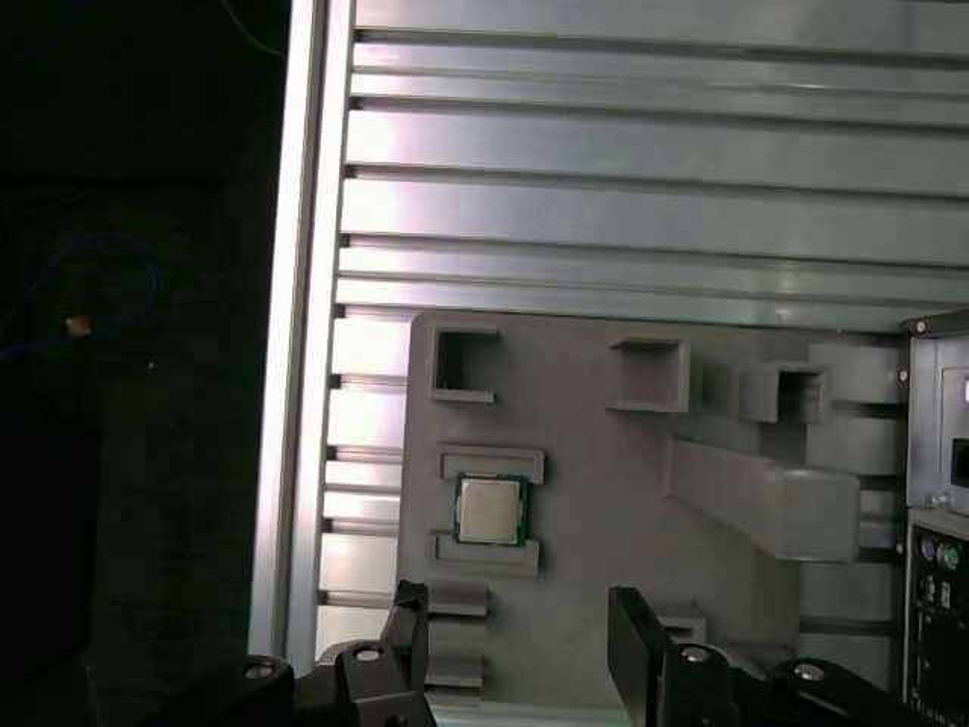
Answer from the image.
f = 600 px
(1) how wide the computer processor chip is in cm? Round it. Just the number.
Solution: 4
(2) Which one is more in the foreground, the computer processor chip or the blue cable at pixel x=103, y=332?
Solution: computer processor chip
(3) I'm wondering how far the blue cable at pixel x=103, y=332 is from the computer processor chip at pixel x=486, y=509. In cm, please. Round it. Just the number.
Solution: 120
